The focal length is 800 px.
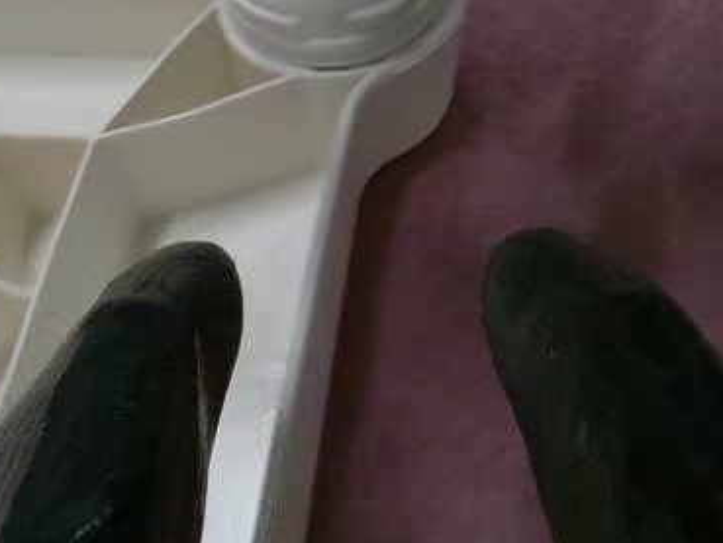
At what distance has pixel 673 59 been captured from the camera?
8.03 inches

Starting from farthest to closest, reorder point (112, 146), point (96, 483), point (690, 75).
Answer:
point (690, 75) > point (112, 146) > point (96, 483)

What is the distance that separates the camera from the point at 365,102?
157 millimetres

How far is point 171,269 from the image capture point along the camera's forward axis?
8.6 cm

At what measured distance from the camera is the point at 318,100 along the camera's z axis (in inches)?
6.26

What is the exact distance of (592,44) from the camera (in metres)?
0.208

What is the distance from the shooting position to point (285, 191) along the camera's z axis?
17.3cm

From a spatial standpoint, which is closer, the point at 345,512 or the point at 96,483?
the point at 96,483

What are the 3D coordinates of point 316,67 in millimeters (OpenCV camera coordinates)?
(-9, -40, 155)

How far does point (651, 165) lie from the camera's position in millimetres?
191

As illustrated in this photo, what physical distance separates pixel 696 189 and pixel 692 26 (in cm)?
5.0

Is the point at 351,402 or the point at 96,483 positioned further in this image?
the point at 351,402

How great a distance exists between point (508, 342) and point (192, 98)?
110 mm

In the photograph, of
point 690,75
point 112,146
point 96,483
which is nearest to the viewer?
point 96,483

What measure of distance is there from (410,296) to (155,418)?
0.396ft

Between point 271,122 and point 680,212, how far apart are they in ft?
0.309

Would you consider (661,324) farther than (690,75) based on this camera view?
No

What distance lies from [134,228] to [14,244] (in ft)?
0.116

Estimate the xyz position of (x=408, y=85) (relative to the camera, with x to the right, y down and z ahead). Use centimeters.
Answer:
(1.0, -3.9, 16.4)

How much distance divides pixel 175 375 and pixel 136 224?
0.103m

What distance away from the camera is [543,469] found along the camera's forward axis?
8.4 centimetres

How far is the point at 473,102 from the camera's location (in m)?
0.203

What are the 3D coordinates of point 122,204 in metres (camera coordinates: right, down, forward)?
(-0.049, -0.014, 0.160)
